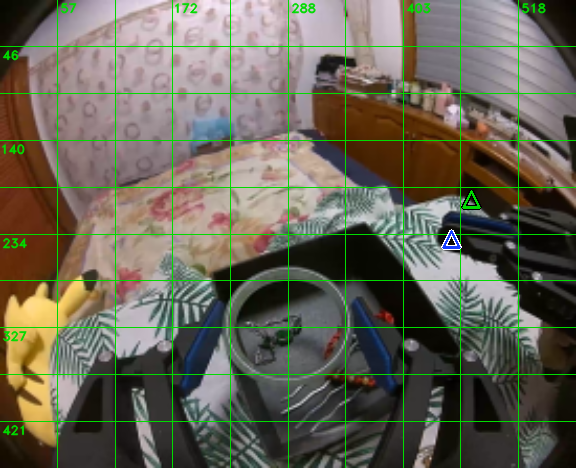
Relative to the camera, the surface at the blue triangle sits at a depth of 0.108 metres.
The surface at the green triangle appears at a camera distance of 1.024 metres.
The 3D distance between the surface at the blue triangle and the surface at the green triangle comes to 1.428 metres.
